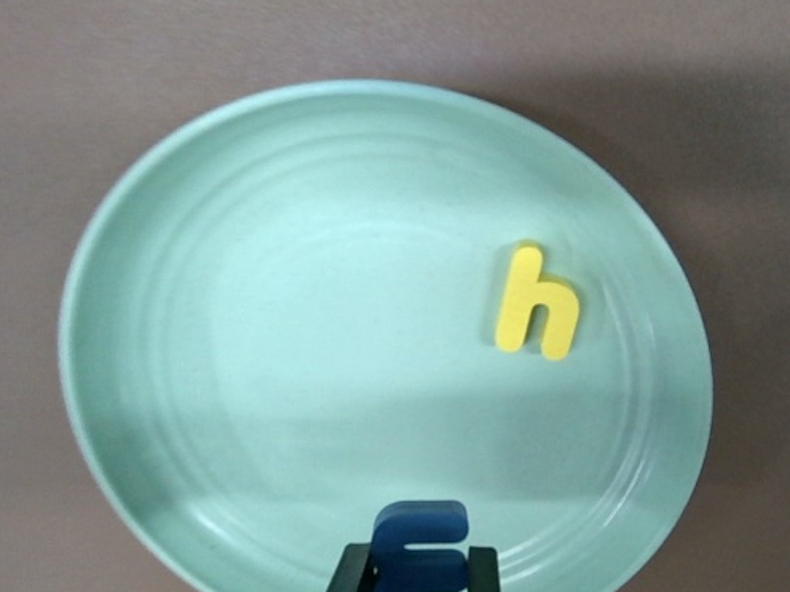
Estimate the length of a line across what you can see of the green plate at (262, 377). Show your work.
Physical span ~ 19.1 cm
Edge pixels: (59, 350), (709, 353)
Span in the image = sqrt((709 - 59)**2 + (353 - 350)**2) = 650 px
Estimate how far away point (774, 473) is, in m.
0.221
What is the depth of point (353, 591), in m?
0.136
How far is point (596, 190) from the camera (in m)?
0.160
